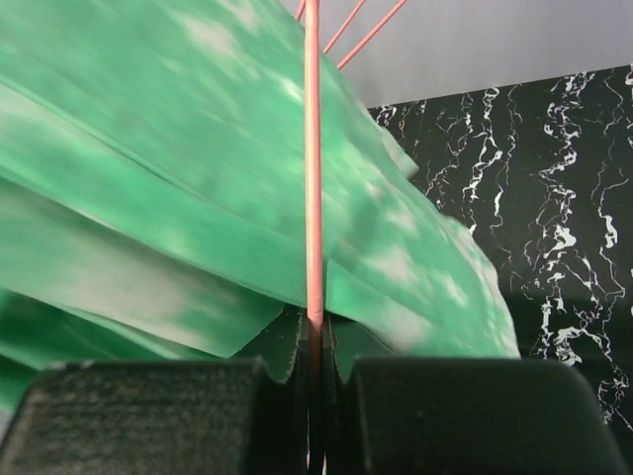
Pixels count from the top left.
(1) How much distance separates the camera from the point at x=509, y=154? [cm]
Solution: 64.9 cm
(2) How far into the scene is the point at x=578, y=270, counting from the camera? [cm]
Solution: 49.9 cm
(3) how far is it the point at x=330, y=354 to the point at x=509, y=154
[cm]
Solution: 67.3 cm
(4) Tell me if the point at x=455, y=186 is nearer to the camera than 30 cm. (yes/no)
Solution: no
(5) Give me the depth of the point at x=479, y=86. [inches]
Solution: 30.1 in
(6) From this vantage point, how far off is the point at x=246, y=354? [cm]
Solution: 8.0 cm
